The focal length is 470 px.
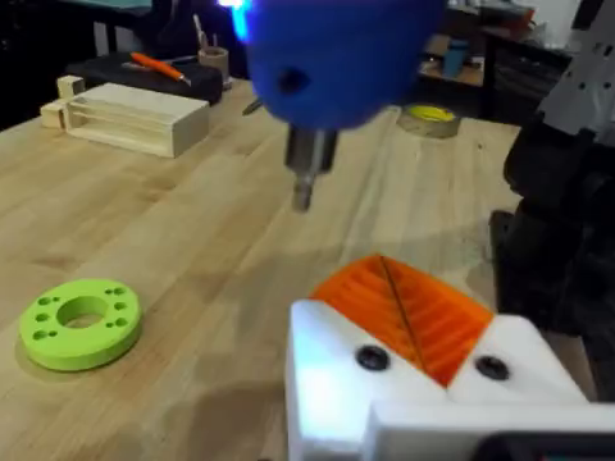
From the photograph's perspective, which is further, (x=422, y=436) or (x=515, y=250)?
(x=515, y=250)

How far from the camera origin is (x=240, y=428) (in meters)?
0.309

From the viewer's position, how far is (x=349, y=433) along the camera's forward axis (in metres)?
0.094

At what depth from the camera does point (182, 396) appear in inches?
12.69

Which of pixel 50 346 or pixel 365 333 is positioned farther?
pixel 50 346

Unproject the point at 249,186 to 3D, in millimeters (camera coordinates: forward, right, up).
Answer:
(602, -76, 57)

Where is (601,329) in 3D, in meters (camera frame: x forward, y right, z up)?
(1.585, 0.944, -0.321)

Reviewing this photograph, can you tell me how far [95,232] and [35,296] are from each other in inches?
4.23

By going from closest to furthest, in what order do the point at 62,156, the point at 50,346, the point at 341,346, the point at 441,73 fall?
1. the point at 341,346
2. the point at 50,346
3. the point at 62,156
4. the point at 441,73

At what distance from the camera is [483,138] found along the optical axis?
0.843m

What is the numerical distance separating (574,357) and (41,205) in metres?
0.550

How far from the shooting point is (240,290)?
0.426m

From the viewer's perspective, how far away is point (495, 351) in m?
0.122

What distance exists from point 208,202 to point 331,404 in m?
0.475

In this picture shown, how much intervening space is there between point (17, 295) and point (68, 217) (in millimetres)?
132

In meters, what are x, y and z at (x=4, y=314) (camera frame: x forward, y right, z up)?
(0.365, -0.250, -0.069)

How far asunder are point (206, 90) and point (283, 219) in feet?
1.198

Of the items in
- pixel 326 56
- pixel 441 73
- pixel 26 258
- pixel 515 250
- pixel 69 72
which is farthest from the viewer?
pixel 441 73

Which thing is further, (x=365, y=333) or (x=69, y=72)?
(x=69, y=72)

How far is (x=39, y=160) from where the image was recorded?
1.970 feet

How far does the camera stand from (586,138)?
39.9 centimetres

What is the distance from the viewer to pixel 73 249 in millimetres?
448

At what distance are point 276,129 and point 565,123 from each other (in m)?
0.463
